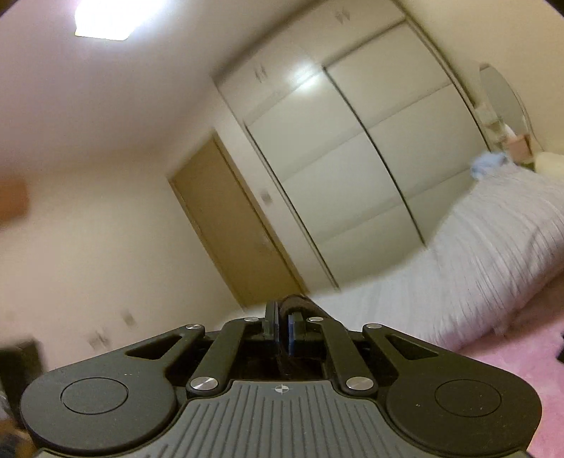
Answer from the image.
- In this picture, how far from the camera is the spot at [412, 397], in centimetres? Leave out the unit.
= 4.6
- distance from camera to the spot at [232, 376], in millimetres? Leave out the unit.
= 61
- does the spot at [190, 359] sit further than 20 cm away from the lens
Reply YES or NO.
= NO
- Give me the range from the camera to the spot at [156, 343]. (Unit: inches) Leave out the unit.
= 2.8
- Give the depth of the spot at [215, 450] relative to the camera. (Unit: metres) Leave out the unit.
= 0.034
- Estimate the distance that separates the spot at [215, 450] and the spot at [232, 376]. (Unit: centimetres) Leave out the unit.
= 2.7
